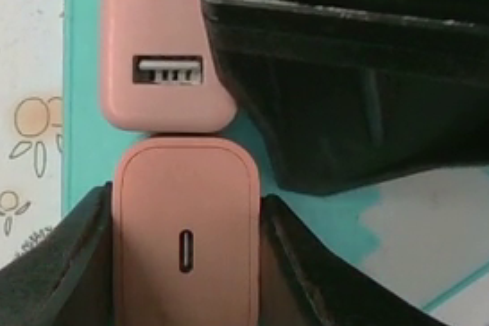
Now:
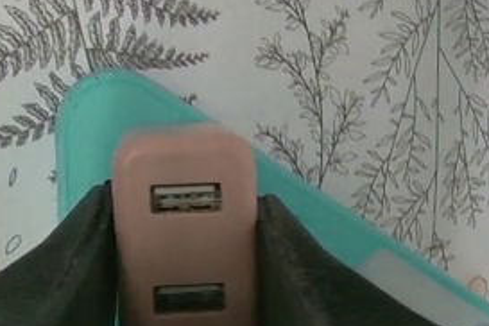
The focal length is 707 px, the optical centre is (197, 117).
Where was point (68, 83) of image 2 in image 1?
out of view
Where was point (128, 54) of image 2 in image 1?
out of view
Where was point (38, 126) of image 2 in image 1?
out of view
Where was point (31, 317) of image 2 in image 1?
on the gripper
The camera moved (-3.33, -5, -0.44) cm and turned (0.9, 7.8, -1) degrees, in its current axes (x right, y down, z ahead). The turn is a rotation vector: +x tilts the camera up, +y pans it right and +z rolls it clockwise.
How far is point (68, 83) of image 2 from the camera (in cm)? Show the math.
Match in image 1: out of view, so can't triangulate
Depth ≈ 19.6 cm
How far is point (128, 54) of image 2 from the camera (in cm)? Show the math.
Match in image 1: out of view, so can't triangulate
Depth ≈ 20.1 cm
